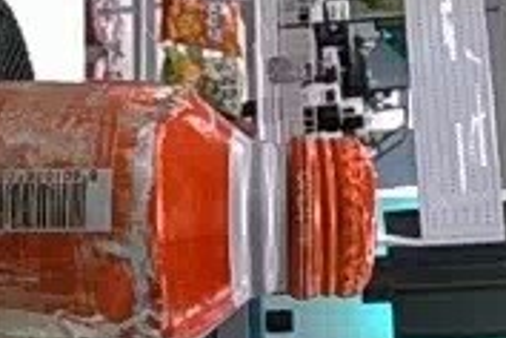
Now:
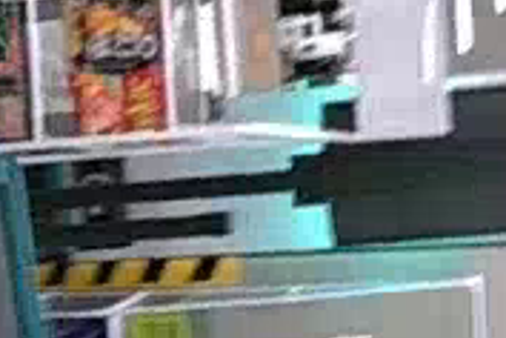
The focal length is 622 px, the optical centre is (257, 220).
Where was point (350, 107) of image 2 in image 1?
[415, 216]
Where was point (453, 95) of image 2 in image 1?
[503, 207]
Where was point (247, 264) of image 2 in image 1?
out of view
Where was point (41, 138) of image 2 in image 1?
hidden
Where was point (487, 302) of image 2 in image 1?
out of view
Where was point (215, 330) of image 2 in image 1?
out of view
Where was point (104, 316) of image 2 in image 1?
out of view
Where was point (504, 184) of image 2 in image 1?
out of view
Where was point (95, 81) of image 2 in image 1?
hidden
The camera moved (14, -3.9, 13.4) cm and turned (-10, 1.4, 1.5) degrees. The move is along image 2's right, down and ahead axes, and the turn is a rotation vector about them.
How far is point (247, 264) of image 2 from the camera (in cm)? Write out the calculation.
Match in image 1: out of view, so can't triangulate
Depth ≈ 219.2 cm
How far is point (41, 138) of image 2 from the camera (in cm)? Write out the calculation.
Match in image 1: hidden, so can't triangulate
Depth ≈ 120.5 cm
